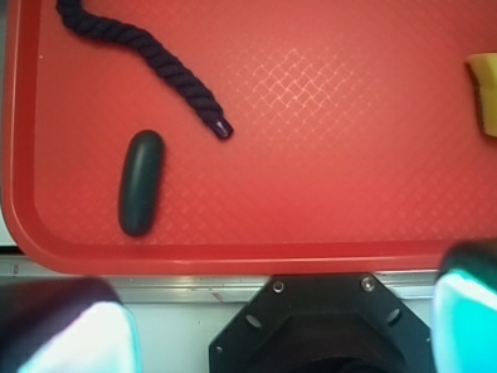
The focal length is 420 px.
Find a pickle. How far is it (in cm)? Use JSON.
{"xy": [141, 180], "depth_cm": 29.5}
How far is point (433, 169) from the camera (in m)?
0.316
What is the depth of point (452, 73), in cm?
32.3
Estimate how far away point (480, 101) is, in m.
0.321
